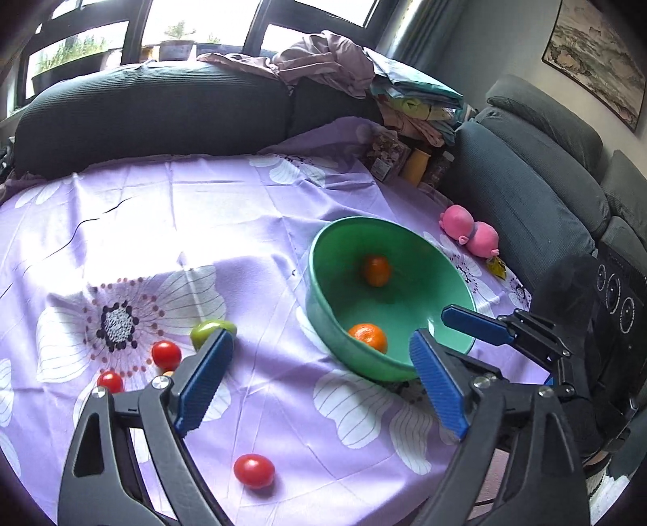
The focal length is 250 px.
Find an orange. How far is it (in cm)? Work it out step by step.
Pixel: (367, 333)
Opposite edges: (354, 325), (387, 343)
Span in the image = sqrt((387 - 354)**2 + (343 - 325)**2) = 38 px
Physical span ~ 3.7 cm
Depth = focal length * physical span / span in the image = 250 * 3.7 / 38 = 24.3 cm
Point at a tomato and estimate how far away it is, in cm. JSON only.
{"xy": [167, 355], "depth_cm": 17.2}
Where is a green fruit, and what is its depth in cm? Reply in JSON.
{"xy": [203, 329], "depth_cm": 19.2}
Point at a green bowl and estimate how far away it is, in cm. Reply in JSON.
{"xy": [425, 282], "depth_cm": 32.1}
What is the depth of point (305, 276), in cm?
30.4
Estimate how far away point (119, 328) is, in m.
0.169
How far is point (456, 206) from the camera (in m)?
0.554
